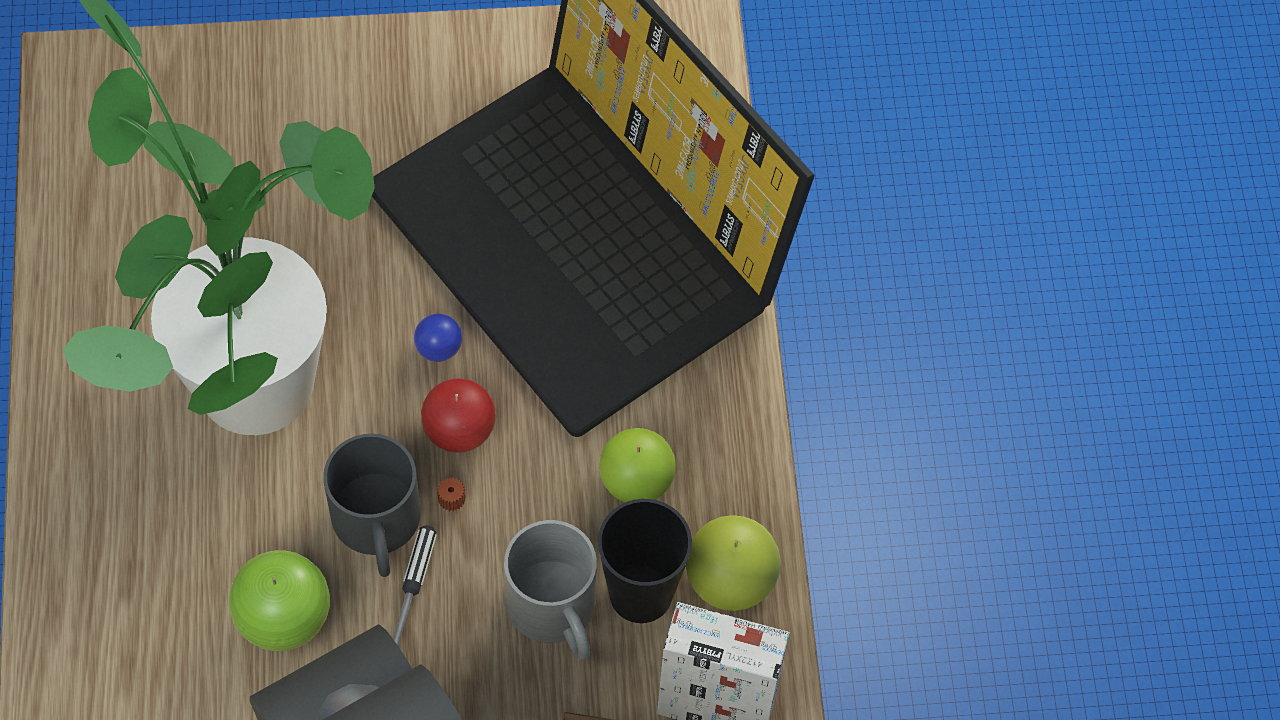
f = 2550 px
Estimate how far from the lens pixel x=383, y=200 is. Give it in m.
2.33
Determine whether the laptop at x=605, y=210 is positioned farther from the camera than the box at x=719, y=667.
yes
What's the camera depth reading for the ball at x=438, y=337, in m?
2.23
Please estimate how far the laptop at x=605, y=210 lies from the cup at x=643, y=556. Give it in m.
0.35
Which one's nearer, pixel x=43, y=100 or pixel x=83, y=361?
pixel x=83, y=361
